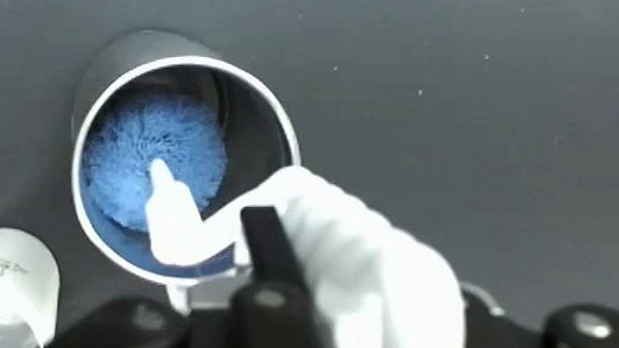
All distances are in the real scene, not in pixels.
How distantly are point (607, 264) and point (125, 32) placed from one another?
360 mm

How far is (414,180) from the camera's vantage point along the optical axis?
0.582 metres

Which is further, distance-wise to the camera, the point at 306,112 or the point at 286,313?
the point at 306,112

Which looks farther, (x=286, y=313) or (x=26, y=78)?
(x=26, y=78)

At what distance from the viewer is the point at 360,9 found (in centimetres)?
54.6

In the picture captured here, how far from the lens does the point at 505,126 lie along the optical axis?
0.583 meters

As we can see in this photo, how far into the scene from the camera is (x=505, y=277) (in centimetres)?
61.1

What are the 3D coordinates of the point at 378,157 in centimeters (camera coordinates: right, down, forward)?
(4.3, -1.1, 57.3)

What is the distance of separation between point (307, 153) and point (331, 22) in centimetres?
8.5

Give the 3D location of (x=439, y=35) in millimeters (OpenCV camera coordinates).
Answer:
(79, -87, 560)

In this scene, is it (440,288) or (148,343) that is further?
(440,288)

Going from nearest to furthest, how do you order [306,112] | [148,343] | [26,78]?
[148,343]
[26,78]
[306,112]

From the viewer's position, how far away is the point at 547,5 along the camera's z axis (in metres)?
0.568

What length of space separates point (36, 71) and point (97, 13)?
0.053m

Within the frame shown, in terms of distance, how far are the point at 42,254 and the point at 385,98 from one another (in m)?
0.242

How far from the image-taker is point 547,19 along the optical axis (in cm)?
57.0

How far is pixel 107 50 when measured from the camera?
50.6 cm

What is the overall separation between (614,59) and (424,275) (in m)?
0.484

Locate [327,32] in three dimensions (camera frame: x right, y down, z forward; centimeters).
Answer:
(1.0, -8.9, 54.6)

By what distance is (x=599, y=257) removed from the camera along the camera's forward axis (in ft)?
2.032

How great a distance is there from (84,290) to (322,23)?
0.235 meters

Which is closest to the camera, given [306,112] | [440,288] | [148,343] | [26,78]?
[148,343]

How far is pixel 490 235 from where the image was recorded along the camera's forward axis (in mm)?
601
